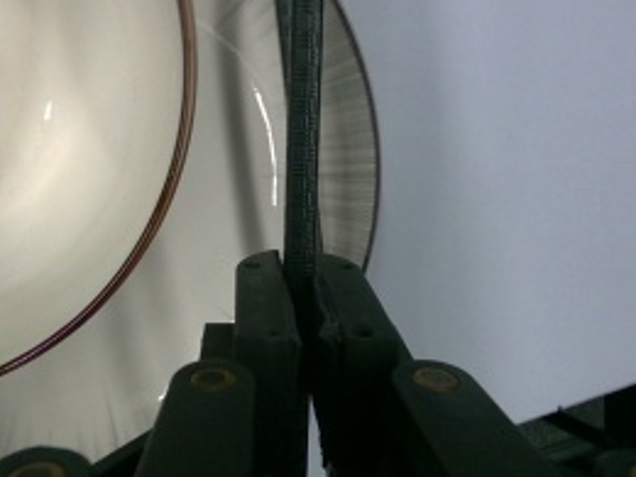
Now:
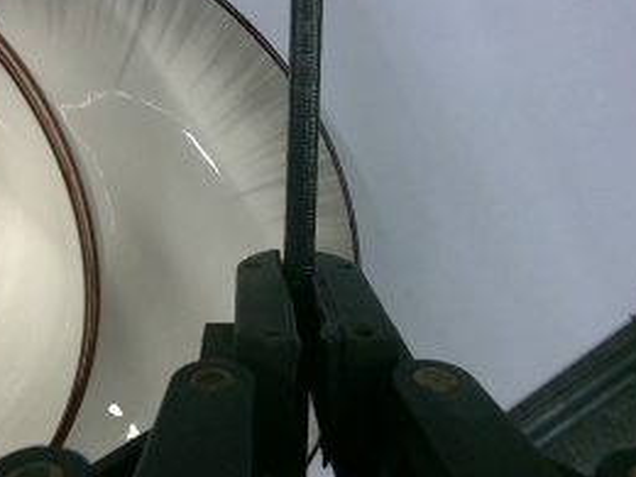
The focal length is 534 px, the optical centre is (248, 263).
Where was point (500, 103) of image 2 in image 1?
[520, 182]
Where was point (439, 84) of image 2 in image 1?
[477, 145]
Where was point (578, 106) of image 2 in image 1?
[581, 209]
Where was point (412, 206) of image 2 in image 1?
[417, 242]
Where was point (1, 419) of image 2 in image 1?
out of view
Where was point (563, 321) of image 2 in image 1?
[505, 389]
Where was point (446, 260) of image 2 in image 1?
[429, 300]
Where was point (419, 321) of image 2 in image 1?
hidden
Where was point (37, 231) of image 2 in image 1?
[95, 136]
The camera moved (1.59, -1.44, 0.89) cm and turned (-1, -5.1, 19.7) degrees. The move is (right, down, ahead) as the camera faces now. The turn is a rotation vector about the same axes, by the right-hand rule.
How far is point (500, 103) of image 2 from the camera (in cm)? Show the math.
In image 1: (520, 182)
Lens distortion: small
Corrected for the turn = (520, 182) rotated by (1, 5.1, -19.7) degrees = (535, 68)
Shift in x = 535 - 500 = 35 px
Pixels from centre = 535 - 248 = 287 px
Depth = (focal length · move right - pixels from centre · move ahead) / shift = (534 · 1.59 - 287 · 0.89) / 35 = (849.06 - 255.43) / 35 = 593.63 / 35 = 17.0 cm
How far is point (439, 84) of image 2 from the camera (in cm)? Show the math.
In image 1: (477, 145)
Lens distortion: small
Corrected for the turn = (477, 145) rotated by (1, 5.1, -19.7) degrees = (478, 49)
Shift in x = 478 - 439 = 39 px
Pixels from centre = 478 - 248 = 230 px
Depth = (focal length · move right - pixels from centre · move ahead) / shift = (534 · 1.59 - 230 · 0.89) / 39 = (849.06 - 204.7) / 39 = 644.36 / 39 = 16.5 cm
